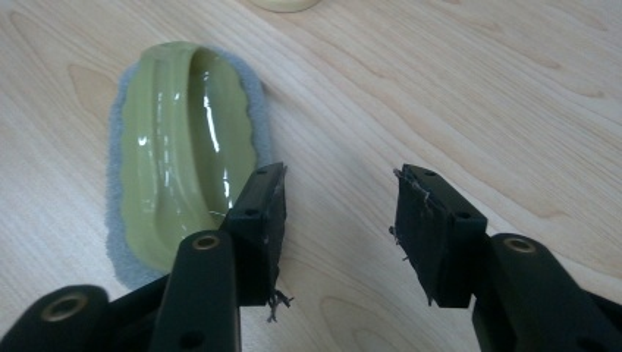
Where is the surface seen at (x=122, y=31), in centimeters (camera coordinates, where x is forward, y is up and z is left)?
(20.5, 9.3, 12.2)

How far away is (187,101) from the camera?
0.467 feet

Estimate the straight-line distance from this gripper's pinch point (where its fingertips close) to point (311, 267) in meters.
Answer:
0.07

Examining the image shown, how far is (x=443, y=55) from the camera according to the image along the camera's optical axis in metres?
0.22

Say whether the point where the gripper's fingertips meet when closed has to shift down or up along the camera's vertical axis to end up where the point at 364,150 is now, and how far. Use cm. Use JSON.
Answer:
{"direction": "up", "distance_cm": 2.2}

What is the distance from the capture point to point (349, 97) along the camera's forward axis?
0.20 metres

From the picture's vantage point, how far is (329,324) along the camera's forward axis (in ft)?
0.52

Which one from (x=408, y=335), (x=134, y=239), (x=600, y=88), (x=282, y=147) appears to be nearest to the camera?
(x=134, y=239)

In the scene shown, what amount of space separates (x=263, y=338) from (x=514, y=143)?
0.616 ft

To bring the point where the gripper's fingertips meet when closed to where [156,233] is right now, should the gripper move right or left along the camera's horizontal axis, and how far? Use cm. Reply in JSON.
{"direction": "left", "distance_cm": 7.2}

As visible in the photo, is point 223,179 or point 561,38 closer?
point 223,179

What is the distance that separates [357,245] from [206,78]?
0.12 m

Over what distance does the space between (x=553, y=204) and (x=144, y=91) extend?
23.2cm

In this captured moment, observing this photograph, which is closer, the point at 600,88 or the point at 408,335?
the point at 408,335

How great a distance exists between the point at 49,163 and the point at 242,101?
0.11m

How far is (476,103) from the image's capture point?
20.9cm

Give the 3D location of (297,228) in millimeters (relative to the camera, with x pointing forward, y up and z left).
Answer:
(172, -28, 7)

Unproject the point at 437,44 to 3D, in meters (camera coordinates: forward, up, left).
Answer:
(0.222, 0.092, -0.089)

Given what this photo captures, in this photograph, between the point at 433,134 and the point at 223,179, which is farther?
the point at 433,134

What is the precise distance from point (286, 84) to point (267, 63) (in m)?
0.02

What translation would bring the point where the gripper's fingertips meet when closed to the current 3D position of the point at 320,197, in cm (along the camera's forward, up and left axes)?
(6.6, -0.6, 0.3)

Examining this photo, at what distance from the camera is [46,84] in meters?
0.19

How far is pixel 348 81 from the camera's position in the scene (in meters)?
0.21

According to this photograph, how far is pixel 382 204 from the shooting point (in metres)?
0.18

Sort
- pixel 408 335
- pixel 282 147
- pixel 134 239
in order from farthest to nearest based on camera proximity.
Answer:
pixel 282 147 → pixel 408 335 → pixel 134 239

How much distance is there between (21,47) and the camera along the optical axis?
195 mm

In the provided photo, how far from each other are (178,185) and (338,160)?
9.1 cm
